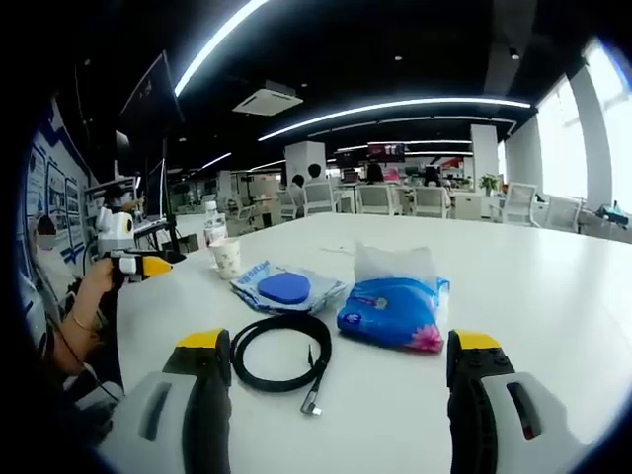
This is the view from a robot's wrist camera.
Input: Could you estimate how far the spot at pixel column 240, row 383 is from the camera? No need to be exact.
Output: 18 cm
Input: I'm trying to figure out if the spot at pixel column 440, row 148 or the spot at pixel column 439, row 386 is closer to the camera. Which?
Output: the spot at pixel column 439, row 386
Input: how far is the spot at pixel column 296, row 403 from the spot at pixel column 439, row 386 in real life
No need to be exact.
Output: 14 cm
Input: checking depth order, the spot at pixel column 369, row 248 or the spot at pixel column 296, row 403 nearer the camera?
Output: the spot at pixel column 296, row 403
